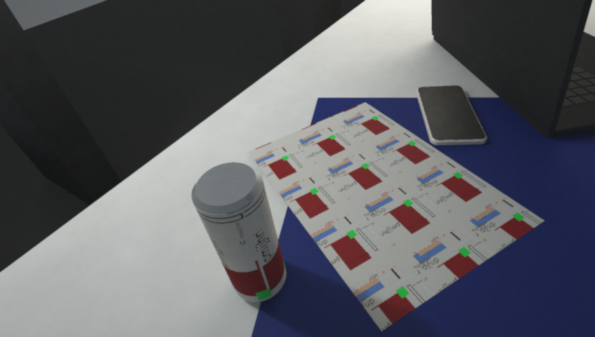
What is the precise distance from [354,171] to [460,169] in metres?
0.13

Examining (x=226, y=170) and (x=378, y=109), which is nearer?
(x=226, y=170)

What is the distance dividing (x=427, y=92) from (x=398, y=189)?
0.22m

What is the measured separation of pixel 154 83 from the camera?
2219 mm

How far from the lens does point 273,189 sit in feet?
1.40

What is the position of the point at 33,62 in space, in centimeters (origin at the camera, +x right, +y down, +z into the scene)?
(-80.2, -32.3, 102.3)

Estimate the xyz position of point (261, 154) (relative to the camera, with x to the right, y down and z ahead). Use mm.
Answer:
(-52, -21, 481)

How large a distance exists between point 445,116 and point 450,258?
233mm

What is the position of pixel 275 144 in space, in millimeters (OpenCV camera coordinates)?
(-32, -34, 493)

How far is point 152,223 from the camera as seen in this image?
40.9 centimetres

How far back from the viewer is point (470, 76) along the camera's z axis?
57.6cm

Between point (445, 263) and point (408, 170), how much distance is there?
0.13 m

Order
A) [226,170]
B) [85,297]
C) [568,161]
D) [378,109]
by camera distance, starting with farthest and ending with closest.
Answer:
1. [378,109]
2. [568,161]
3. [85,297]
4. [226,170]

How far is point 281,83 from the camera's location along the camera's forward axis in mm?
638

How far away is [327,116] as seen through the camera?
532mm

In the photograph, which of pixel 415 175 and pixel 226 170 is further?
pixel 415 175

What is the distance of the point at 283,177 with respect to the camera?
440mm

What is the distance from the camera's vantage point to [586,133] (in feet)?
1.43

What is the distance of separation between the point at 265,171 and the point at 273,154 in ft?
0.12

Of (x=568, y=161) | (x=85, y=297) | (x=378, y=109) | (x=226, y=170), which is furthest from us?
(x=378, y=109)

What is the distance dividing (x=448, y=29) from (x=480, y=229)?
0.42 m

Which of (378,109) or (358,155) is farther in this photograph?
(378,109)

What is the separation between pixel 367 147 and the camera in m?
0.47
